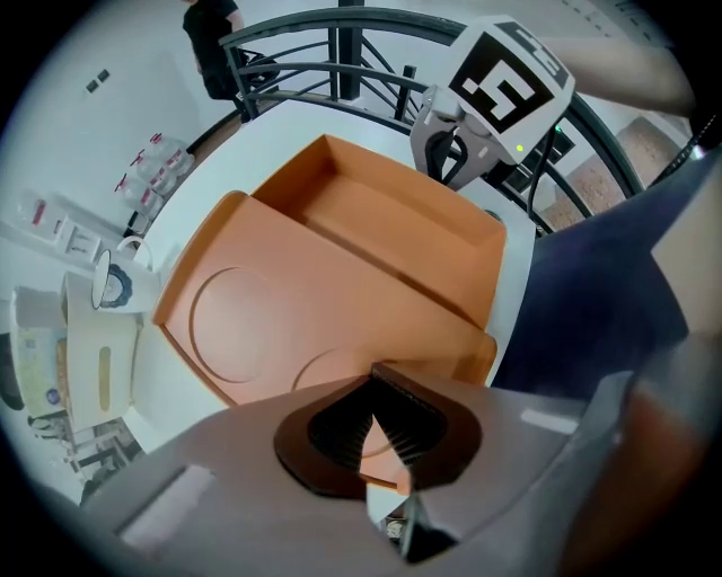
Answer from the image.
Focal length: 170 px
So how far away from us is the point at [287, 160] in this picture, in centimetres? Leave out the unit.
21.7

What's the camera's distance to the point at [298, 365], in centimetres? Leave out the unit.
9.7

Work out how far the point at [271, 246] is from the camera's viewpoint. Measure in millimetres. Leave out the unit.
113

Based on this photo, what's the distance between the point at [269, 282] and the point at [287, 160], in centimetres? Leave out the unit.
23.0

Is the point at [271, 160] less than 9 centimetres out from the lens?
no

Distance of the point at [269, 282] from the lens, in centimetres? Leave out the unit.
10.7

